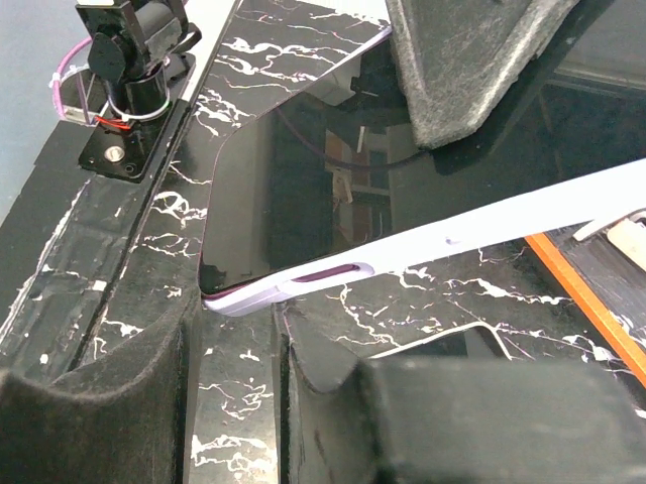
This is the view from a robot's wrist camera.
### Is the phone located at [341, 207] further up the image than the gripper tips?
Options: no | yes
yes

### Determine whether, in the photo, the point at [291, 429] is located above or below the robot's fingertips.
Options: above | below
below

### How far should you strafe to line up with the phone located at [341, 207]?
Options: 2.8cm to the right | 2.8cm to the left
2.8cm to the right

